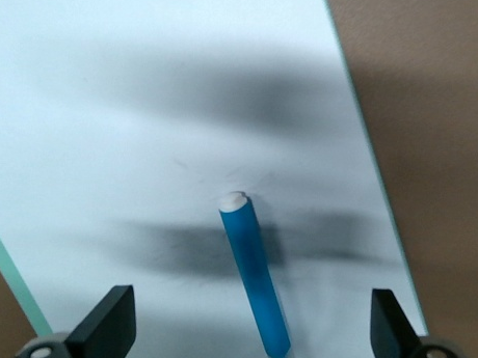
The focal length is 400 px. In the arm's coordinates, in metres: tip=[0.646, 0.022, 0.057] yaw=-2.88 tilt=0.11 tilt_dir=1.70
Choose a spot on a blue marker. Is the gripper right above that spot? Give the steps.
Blue marker: pixel (237, 215)
Going straight down, the gripper lands at: (263, 242)
Gap right in the image ≈ -0.012 m
Gap up in the image ≈ 0.018 m
Image right, in the arm's axes = (cos(yaw), sin(yaw)) = (cos(-2.88), sin(-2.88)) = (-0.966, -0.259)
Image up, in the arm's axes = (-sin(yaw), cos(yaw)) = (0.259, -0.966)
Move = gap right × image right + gap up × image up = -0.012 × (-0.966, -0.259) + 0.018 × (0.259, -0.966) = (0.016, -0.014) m
New position = tip + move = (0.646, 0.022) + (0.016, -0.014) = (0.662, 0.008) m
Length of the move = √(0.016² + (-0.014)²) = 0.021 m
Lined up (within 0.02 m)? 0.021 ≥ 0.02, so no
